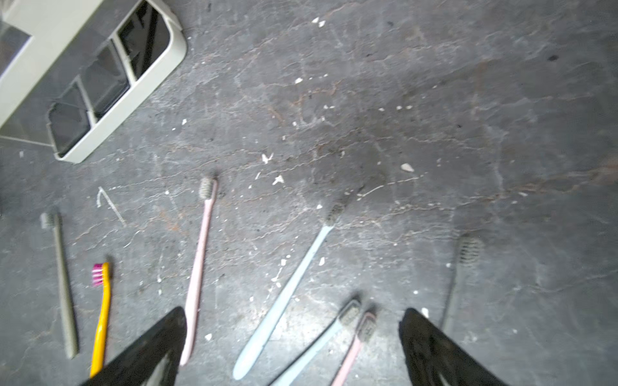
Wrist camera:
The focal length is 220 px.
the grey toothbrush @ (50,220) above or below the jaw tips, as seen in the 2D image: above
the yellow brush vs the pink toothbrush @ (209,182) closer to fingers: pink toothbrush
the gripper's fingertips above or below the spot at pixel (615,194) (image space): below
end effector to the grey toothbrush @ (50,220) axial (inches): 7.5
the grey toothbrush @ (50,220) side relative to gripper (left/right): left
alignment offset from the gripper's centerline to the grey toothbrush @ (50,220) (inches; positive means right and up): -13.7, -3.1
